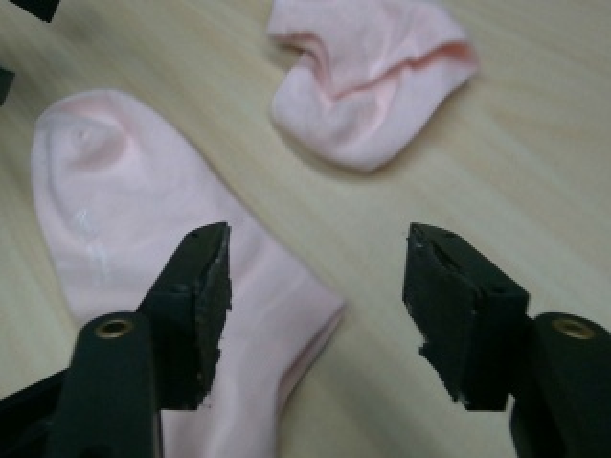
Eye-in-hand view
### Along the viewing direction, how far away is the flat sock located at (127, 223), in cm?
Roughly 17.0 centimetres from the viewpoint.

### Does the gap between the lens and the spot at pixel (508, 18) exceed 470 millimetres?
nope

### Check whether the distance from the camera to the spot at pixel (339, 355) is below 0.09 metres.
nope

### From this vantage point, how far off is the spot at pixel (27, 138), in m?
Roughly 0.203 metres.

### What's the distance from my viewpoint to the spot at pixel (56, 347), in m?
0.156 metres, roughly.

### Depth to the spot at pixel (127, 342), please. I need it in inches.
Around 2.5 inches.

